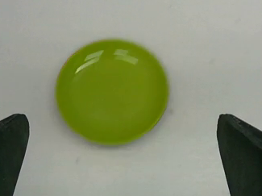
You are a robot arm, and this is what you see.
Can the hand, opened 84 millimetres, get around the small green plate at [112, 91]? Return JSON.

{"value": false}

The small green plate at [112, 91] is how far from the camera? Use mm. Return JSON.

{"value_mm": 434}

